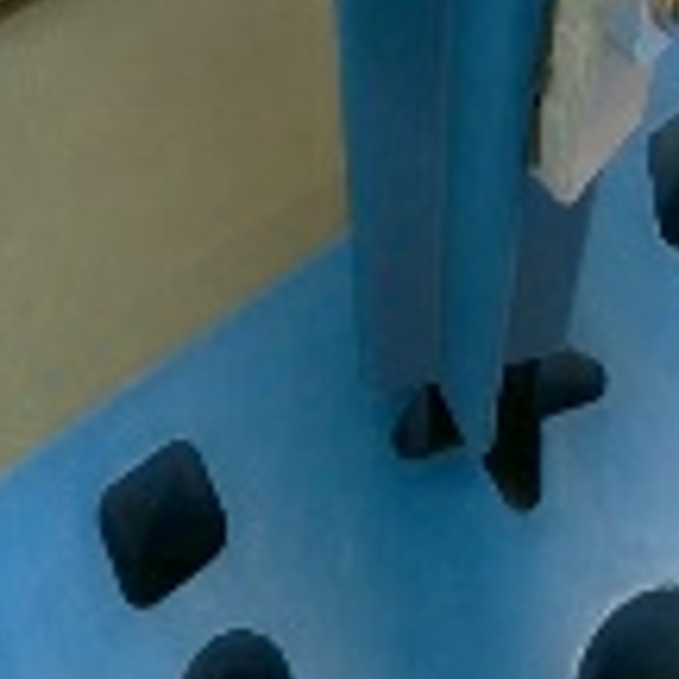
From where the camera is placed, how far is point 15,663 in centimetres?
19.4

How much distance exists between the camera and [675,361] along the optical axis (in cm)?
20.6

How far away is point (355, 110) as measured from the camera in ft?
0.464

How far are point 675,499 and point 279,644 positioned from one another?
80 mm

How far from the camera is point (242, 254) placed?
286mm

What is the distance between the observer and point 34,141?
31.0cm

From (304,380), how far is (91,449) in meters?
0.046

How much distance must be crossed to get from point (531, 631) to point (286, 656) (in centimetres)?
4.6

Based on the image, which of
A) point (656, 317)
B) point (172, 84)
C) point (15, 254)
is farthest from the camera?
point (172, 84)

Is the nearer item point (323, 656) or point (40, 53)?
point (323, 656)

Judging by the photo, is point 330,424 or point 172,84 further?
point 172,84

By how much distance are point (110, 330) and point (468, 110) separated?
0.550 ft

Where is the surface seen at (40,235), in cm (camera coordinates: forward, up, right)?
(29.5, 2.3, -8.8)

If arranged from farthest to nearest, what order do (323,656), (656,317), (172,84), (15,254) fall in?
(172,84), (15,254), (656,317), (323,656)

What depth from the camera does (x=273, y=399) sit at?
21.1 centimetres

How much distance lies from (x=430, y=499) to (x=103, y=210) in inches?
5.58

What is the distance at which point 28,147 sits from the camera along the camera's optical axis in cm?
30.9

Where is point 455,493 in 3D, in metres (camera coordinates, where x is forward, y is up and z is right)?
(0.199, -0.023, 0.023)

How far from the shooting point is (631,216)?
0.222 metres

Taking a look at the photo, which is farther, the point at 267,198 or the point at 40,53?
the point at 40,53

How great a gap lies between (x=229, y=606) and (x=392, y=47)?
0.313 feet

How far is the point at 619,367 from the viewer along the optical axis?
207 mm

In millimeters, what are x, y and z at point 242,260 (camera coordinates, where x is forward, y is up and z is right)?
(286, 17, -28)
